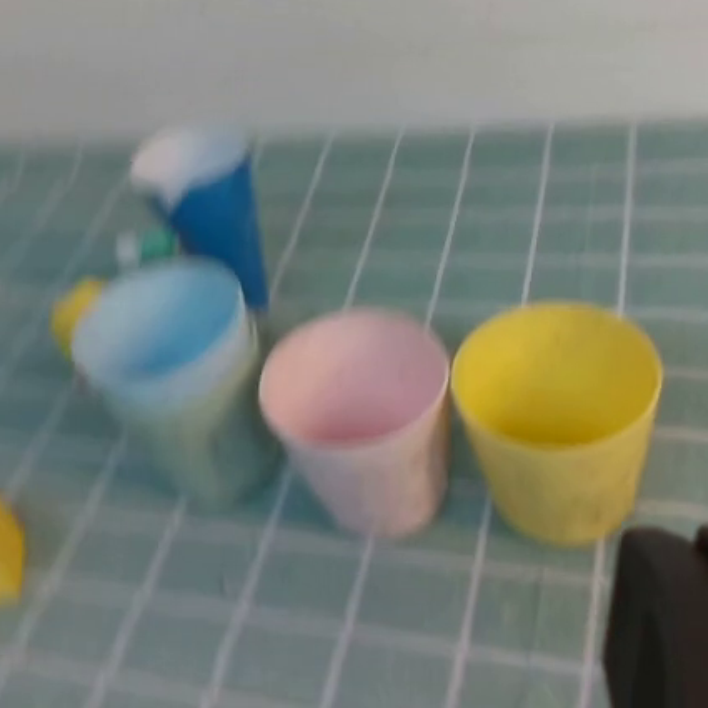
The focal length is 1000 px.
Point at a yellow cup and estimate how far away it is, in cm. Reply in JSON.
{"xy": [560, 415], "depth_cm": 43.4}
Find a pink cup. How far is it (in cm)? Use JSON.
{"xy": [355, 415], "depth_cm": 45.1}
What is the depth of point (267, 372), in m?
0.415
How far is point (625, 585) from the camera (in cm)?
11.0
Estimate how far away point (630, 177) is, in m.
0.551
